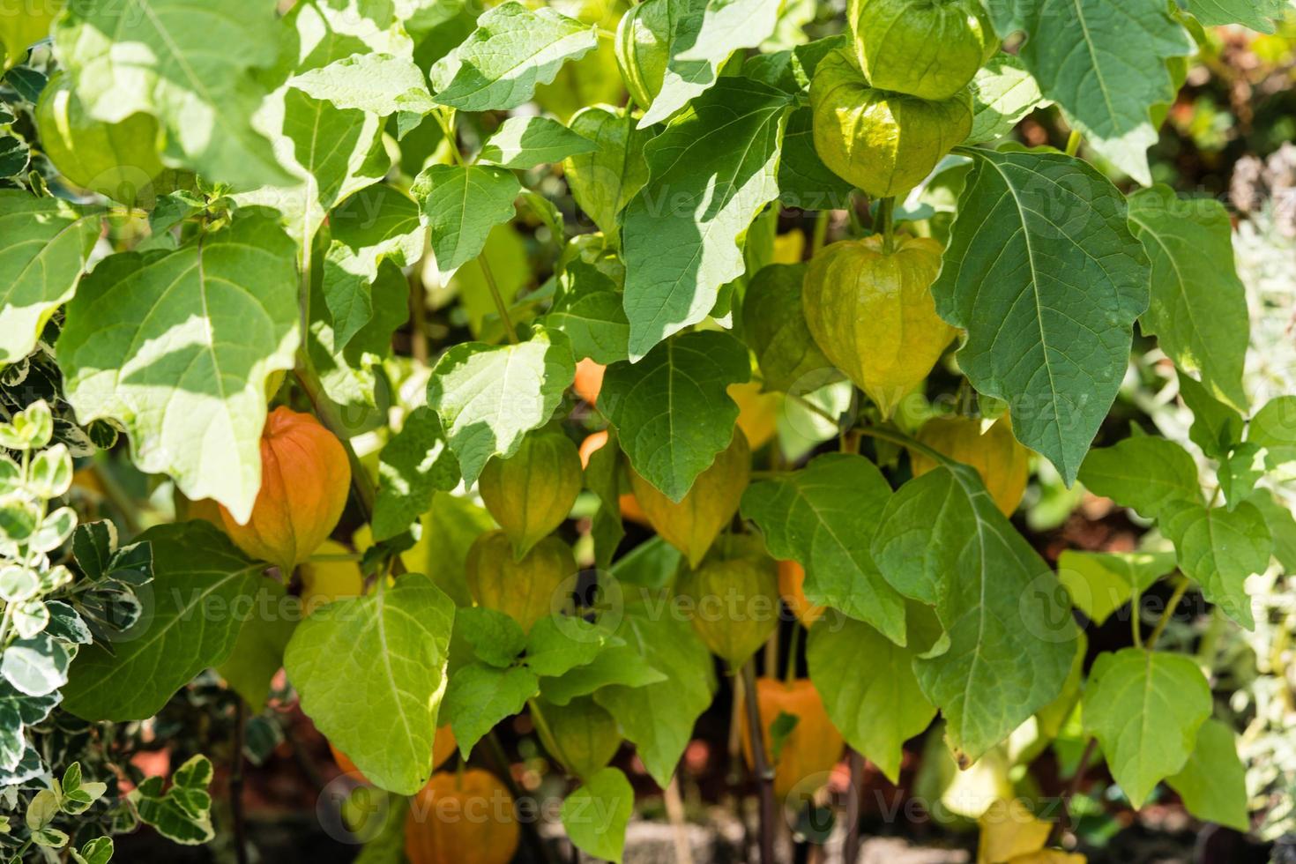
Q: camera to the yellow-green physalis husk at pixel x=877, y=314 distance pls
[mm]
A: 516
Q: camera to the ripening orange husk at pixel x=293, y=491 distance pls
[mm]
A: 531
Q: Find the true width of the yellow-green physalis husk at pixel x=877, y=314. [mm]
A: 48
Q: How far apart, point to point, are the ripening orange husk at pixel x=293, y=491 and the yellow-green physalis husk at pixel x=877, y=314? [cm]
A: 17.7
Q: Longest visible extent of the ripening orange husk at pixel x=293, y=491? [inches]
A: 1.8
